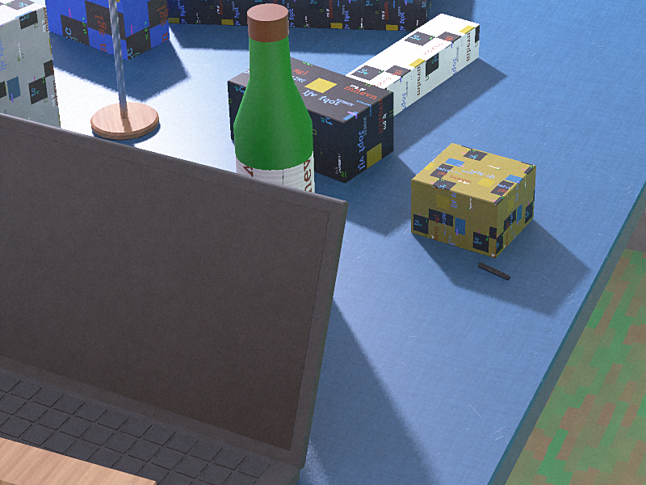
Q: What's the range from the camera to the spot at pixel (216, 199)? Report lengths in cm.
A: About 110 centimetres.
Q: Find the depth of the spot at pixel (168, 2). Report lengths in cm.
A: About 171 centimetres.
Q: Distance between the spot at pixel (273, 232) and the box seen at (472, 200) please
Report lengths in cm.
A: About 27 centimetres.
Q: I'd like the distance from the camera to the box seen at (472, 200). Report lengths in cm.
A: About 131 centimetres.
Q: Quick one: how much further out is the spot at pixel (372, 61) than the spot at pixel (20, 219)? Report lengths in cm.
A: About 37 centimetres.
